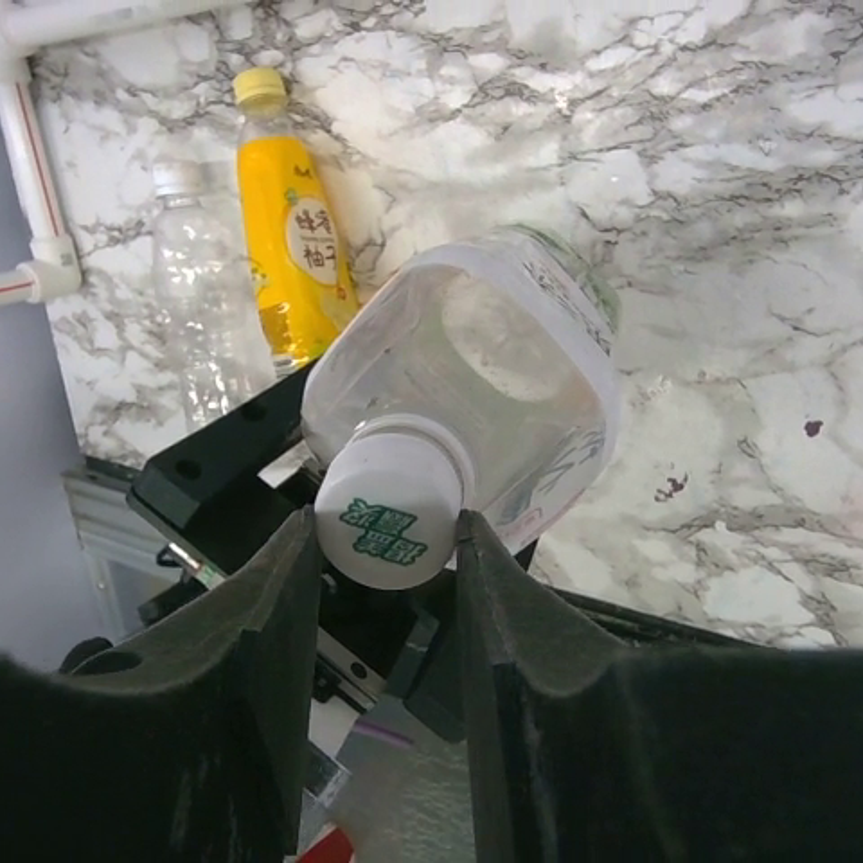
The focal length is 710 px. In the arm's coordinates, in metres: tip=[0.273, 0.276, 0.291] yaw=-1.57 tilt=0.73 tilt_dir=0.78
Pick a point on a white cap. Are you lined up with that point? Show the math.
White cap: pixel (394, 493)
Where the gripper would land if it went straight down: (395, 529)
Gap right in the image ≈ 0.000 m
Gap up in the image ≈ 0.009 m
Image right, in the arm's axes = (cos(yaw), sin(yaw)) = (cos(-1.57), sin(-1.57)) = (0.001, -1.000)
Image up, in the arm's axes = (-sin(yaw), cos(yaw)) = (1.000, 0.001)
Move = gap right × image right + gap up × image up = 0.000 × (0.001, -1.000) + 0.009 × (1.000, 0.001) = (0.009, 0.000) m
New position = tip + move = (0.273, 0.276) + (0.009, 0.000) = (0.282, 0.276) m
Distance to move = √(0.009² + 0.000²) = 0.009 m
Lined up (within 0.02 m)? 0.009 < 0.02, so yes
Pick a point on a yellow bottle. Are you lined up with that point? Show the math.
Yellow bottle: pixel (306, 297)
Where the gripper would land if it went straight down: (395, 529)
Gap right in the image ≈ -0.206 m
Gap up in the image ≈ -0.002 m
Image right, in the arm's axes = (cos(yaw), sin(yaw)) = (cos(-1.57), sin(-1.57)) = (0.001, -1.000)
Image up, in the arm's axes = (-sin(yaw), cos(yaw)) = (1.000, 0.001)
Move = gap right × image right + gap up × image up = -0.206 × (0.001, -1.000) + (-0.002) × (1.000, 0.001) = (-0.002, 0.206) m
New position = tip + move = (0.273, 0.276) + (-0.002, 0.206) = (0.271, 0.482) m
Distance to move = √((-0.002)² + 0.206²) = 0.206 m
Lined up (within 0.02 m)? 0.206 ≥ 0.02, so no
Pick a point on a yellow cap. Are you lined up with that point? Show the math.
Yellow cap: pixel (259, 81)
Where the gripper would land if it went straight down: (395, 529)
Gap right in the image ≈ -0.258 m
Gap up in the image ≈ 0.119 m
Image right, in the arm's axes = (cos(yaw), sin(yaw)) = (cos(-1.57), sin(-1.57)) = (0.001, -1.000)
Image up, in the arm's axes = (-sin(yaw), cos(yaw)) = (1.000, 0.001)
Move = gap right × image right + gap up × image up = -0.258 × (0.001, -1.000) + 0.119 × (1.000, 0.001) = (0.119, 0.258) m
New position = tip + move = (0.273, 0.276) + (0.119, 0.258) = (0.392, 0.534) m
Distance to move = √(0.119² + 0.258²) = 0.284 m
Lined up (within 0.02 m)? 0.284 ≥ 0.02, so no
